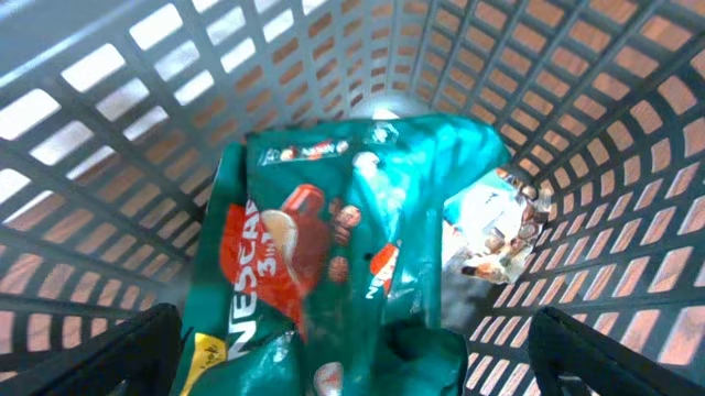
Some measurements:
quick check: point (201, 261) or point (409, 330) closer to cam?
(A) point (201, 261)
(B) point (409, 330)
(B)
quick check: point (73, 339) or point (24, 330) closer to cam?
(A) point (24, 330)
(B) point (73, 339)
(A)
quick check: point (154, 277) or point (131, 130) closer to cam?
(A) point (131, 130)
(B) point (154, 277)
(A)
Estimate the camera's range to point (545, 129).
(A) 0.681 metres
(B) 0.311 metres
(B)
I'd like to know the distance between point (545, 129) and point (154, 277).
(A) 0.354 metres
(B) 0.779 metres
(A)
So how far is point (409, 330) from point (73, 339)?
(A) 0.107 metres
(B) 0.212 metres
(B)
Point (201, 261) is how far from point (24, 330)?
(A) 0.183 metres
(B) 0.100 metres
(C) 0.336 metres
(B)
